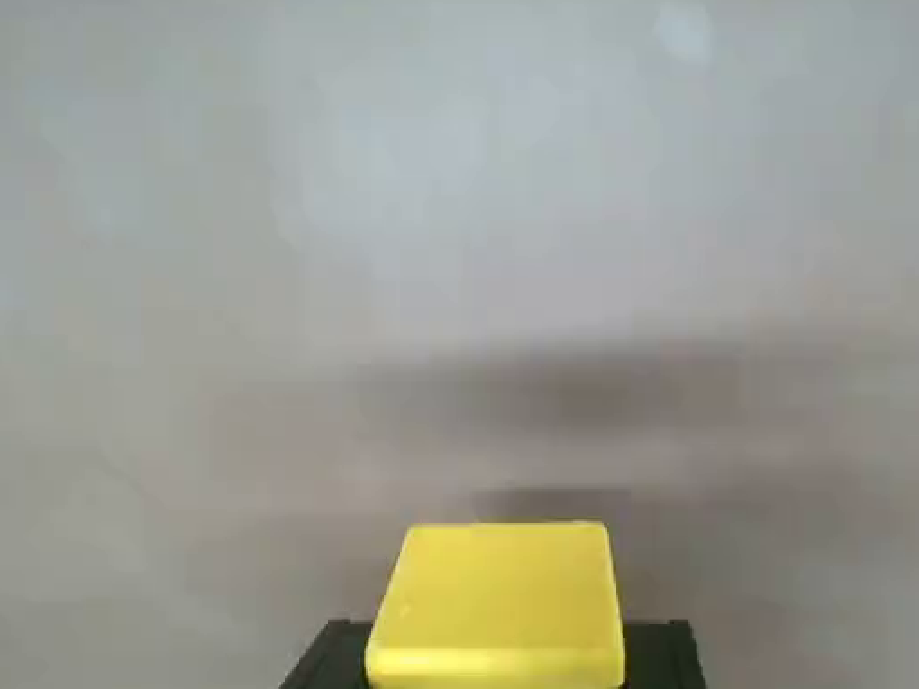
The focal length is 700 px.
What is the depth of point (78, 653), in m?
0.26
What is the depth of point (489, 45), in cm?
20.6
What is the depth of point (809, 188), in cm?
21.4
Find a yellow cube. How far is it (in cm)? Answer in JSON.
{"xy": [494, 661], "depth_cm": 12.1}
